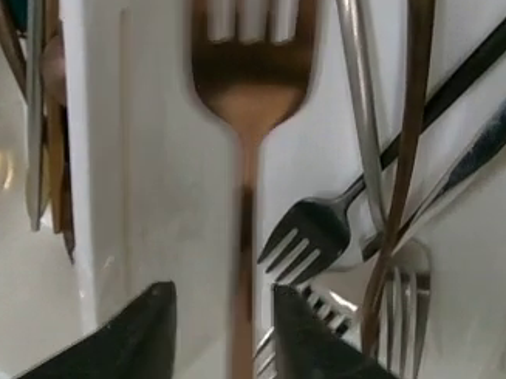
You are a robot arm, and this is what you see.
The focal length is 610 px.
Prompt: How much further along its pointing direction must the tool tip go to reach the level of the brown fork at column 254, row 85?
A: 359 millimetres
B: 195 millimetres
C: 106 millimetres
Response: C

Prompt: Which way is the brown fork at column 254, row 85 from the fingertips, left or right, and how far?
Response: right by 11 millimetres

